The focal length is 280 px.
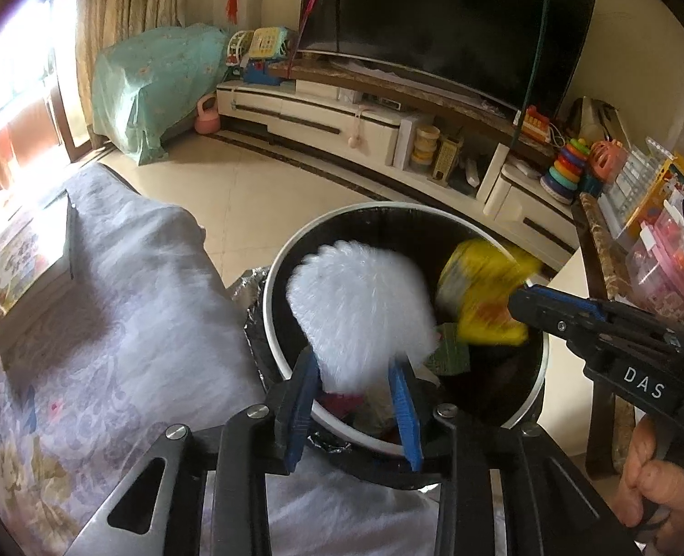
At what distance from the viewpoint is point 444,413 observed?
73 mm

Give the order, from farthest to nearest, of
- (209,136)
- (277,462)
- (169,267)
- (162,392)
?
1. (209,136)
2. (169,267)
3. (162,392)
4. (277,462)

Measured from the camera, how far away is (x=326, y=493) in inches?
4.43

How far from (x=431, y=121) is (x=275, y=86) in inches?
29.34

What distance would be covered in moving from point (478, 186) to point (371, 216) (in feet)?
3.242

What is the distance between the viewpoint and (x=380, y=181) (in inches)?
43.08

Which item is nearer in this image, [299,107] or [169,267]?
[169,267]

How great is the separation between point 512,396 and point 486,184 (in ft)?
3.163

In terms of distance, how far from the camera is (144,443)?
107mm

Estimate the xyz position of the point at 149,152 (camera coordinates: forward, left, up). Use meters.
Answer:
(1.159, 1.050, 0.691)

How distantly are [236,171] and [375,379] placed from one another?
125.2cm

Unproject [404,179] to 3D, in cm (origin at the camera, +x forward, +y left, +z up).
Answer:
(100.9, -23.4, 37.4)

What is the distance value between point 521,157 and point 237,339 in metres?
1.055

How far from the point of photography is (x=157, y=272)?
0.596ft

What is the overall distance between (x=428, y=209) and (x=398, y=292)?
11.6cm

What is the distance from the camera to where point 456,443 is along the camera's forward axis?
2.36 inches

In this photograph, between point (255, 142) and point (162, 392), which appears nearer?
point (162, 392)

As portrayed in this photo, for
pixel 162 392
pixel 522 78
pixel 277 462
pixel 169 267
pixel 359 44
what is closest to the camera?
pixel 277 462

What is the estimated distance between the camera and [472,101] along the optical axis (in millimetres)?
804

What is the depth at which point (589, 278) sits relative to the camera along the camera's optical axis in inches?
14.49

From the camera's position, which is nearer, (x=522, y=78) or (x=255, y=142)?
(x=522, y=78)

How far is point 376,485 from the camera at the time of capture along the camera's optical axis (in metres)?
0.126

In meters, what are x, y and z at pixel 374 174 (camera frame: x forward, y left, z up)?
(1.091, -0.129, 0.423)
